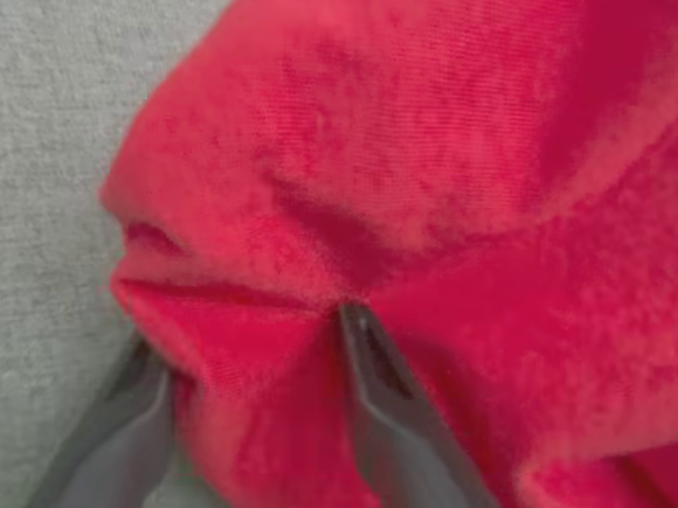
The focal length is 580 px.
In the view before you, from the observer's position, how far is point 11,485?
0.083 metres

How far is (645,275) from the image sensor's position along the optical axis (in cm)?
8.8

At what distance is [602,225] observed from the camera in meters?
0.090

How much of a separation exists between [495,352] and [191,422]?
0.166 ft

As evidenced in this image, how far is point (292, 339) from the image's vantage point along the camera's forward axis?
9.5cm

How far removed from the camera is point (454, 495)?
6.9 cm

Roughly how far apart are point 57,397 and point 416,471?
0.061 meters

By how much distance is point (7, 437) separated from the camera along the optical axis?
86 mm

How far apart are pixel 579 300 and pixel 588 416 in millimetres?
17

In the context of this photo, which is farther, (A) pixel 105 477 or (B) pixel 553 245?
(B) pixel 553 245

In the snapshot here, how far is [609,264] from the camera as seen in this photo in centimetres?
9.0

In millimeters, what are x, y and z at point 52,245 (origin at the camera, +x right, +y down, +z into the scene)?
(-55, -2, 104)

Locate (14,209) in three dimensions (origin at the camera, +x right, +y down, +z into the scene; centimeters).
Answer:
(-6.2, -0.9, 10.4)

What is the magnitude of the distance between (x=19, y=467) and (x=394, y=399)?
61 mm

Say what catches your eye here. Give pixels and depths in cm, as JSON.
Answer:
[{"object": "garment", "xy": [558, 225], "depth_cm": 9.2}]

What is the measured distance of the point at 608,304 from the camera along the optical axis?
0.295ft

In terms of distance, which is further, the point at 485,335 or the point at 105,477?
the point at 485,335
